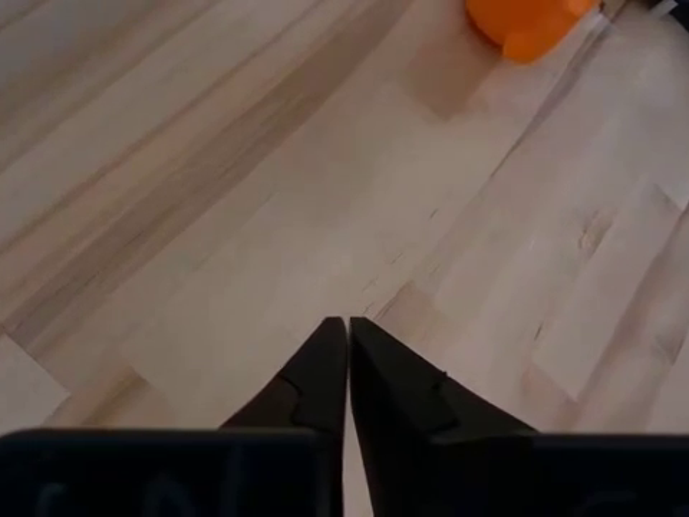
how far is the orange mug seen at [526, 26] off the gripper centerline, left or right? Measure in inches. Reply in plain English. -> The left-right offset of the orange mug seen at [526, 26] with respect to the end effector is 5.3 in right.
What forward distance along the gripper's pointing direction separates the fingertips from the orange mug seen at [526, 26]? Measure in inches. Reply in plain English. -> In the pointing direction, the distance still to close between the jaws and the orange mug seen at [526, 26] is 9.7 in.
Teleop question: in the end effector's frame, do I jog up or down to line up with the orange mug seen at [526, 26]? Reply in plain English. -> To aim directly at the orange mug seen at [526, 26], the end effector must shift, in its own frame, up.
